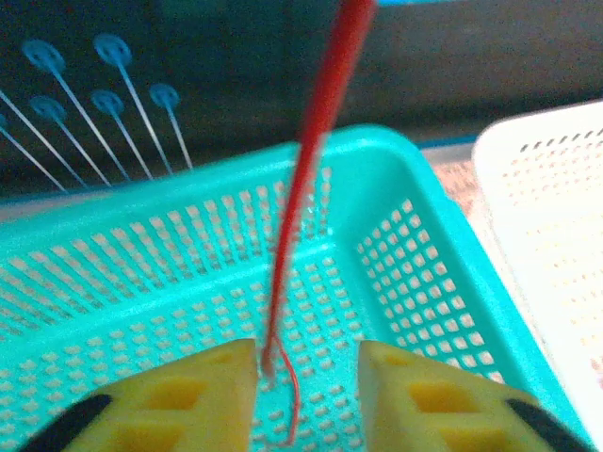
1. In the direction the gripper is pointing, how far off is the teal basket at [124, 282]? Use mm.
Around 131 mm to go.
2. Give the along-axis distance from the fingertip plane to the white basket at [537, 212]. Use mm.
Approximately 226 mm.
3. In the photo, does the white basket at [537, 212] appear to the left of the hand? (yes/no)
no
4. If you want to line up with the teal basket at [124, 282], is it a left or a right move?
Confirmed: left.
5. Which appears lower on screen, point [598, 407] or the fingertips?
In the photo, point [598, 407] appears lower than the fingertips.
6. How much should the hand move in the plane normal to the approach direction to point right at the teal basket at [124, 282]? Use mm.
Move the gripper 122 mm left and 73 mm down.
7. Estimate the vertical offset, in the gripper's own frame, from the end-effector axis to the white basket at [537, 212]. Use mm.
Go 62 mm down.
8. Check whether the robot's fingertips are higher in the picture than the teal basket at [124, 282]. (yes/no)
No.
